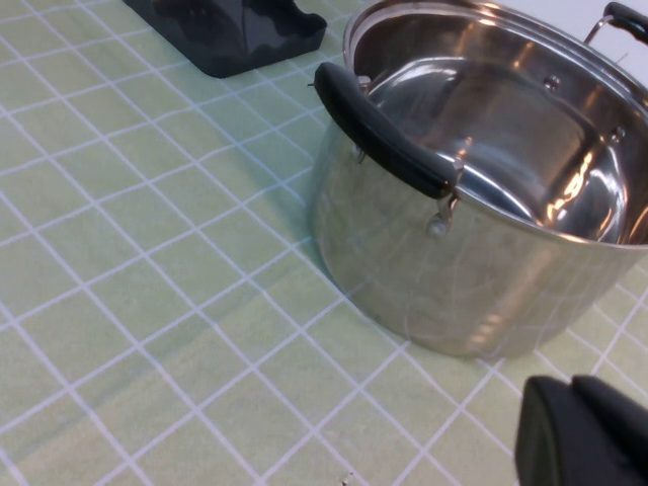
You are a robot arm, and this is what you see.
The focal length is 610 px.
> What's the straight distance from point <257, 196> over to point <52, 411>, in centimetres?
19.9 centimetres
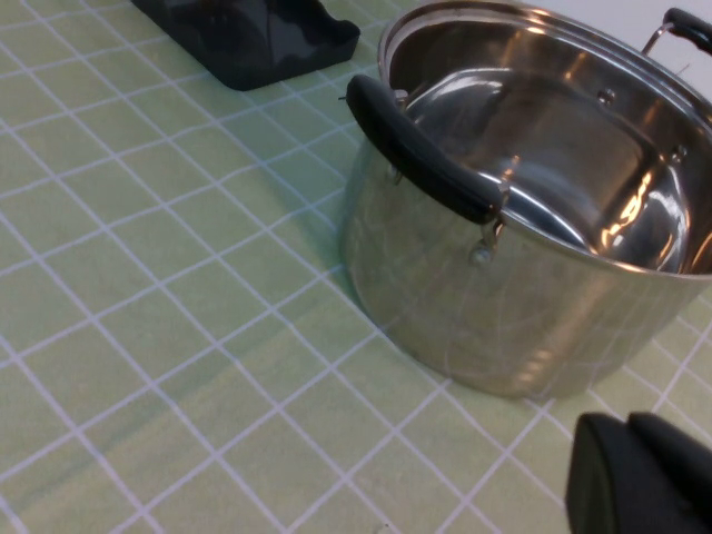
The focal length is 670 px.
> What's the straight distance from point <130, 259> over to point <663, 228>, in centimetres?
33.5 centimetres
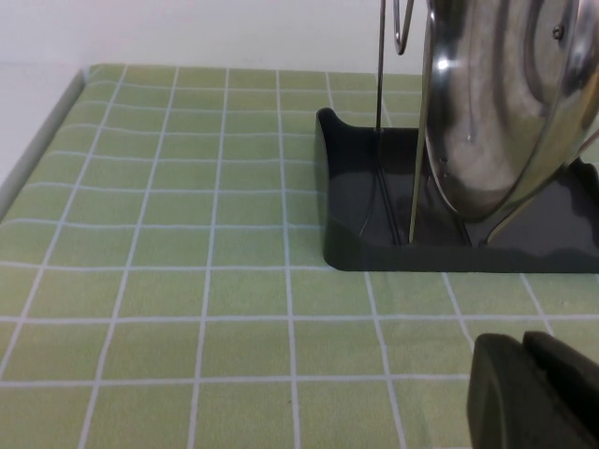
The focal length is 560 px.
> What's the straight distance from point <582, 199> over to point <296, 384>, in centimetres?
27.3 centimetres
